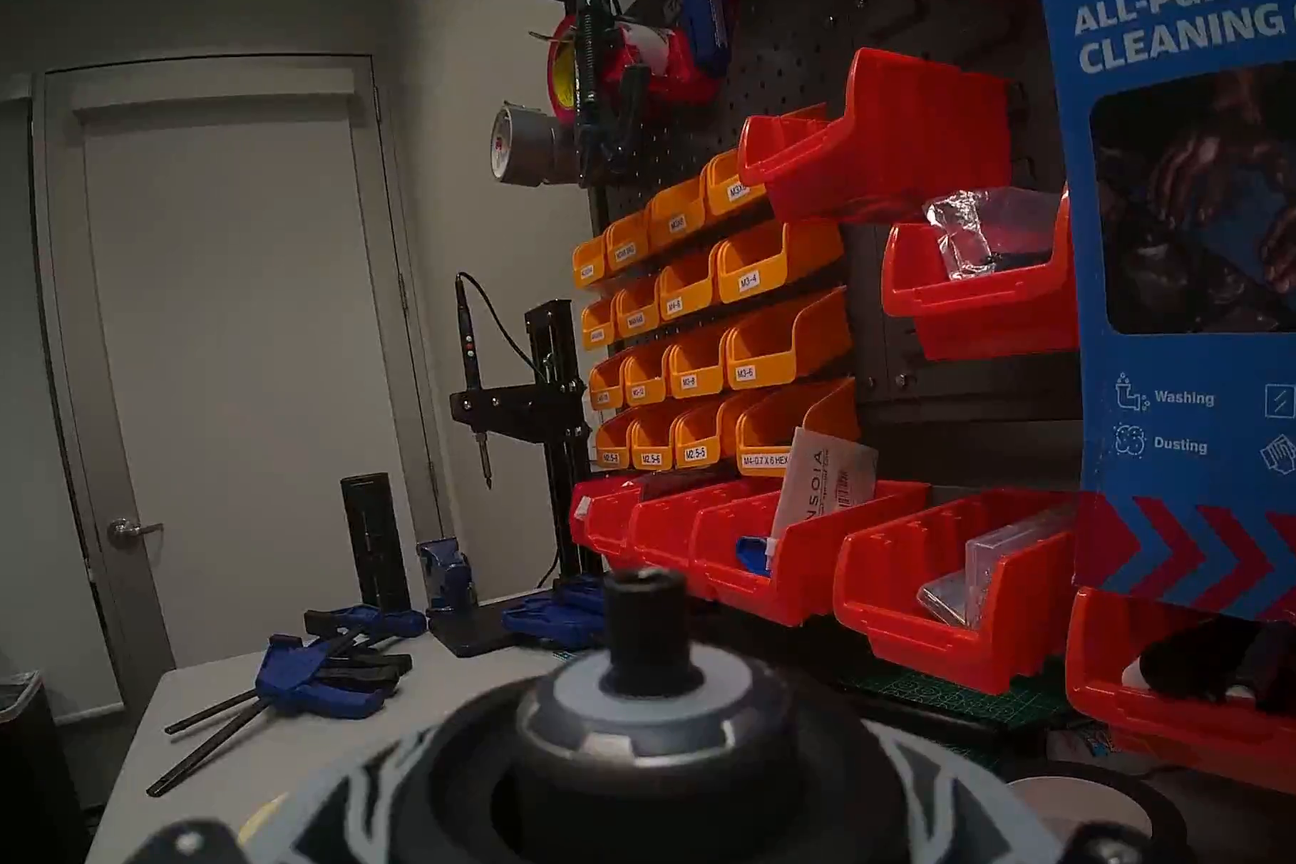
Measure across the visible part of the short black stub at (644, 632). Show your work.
Real span ≈ 1.1 cm
Edges: (606, 633), (689, 632)
Span in pixels = √((689 - 606)² + (633 - 632)²) = 83 px
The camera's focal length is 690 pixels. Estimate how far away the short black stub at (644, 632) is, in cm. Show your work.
Distance = focal length · real span / span in pixels = 690 · 1.1 / 83 = 9.1 cm
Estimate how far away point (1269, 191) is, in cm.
15.5
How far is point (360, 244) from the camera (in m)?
2.245
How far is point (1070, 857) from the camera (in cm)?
7.4
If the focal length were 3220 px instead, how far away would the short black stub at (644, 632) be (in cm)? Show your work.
Distance = focal length · real span / span in pixels = 3220 · 1.1 / 83 = 42.7 cm
